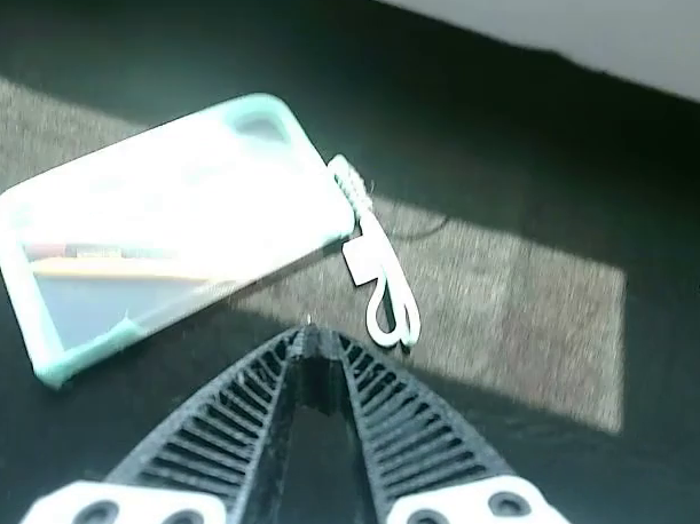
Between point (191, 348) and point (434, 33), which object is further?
point (434, 33)

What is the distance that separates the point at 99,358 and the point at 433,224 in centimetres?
24.7

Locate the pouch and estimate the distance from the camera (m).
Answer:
(173,225), 0.369 m

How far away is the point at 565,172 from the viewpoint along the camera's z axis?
41.1 cm

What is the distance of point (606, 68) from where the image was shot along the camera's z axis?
43.6cm

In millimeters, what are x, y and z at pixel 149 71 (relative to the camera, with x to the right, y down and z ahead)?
(-157, -150, 412)

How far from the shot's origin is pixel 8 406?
32.1cm

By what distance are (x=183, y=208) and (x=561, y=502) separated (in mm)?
324

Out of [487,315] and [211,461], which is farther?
[487,315]

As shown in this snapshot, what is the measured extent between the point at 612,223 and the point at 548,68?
0.485 ft

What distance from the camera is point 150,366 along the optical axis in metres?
0.336

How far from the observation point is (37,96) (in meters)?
0.396

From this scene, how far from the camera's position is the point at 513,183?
1.325ft

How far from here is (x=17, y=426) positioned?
31.8 centimetres

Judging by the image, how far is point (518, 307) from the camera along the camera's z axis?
1.213 feet

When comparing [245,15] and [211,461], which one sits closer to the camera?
[211,461]

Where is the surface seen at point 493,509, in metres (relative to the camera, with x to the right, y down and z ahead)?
(0.021, 0.036, 0.074)

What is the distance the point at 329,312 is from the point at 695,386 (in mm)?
265

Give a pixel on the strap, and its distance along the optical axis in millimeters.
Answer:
[380,292], 366 millimeters
